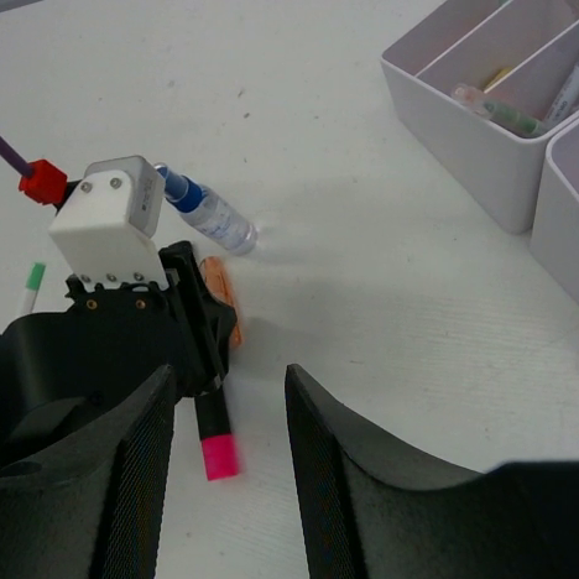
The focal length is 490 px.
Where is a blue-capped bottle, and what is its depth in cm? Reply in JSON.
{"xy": [207, 213], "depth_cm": 35.4}
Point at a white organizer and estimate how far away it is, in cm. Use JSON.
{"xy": [468, 40], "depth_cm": 28.9}
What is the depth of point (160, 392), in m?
0.12
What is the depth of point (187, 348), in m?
0.27
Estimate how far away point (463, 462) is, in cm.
32.1
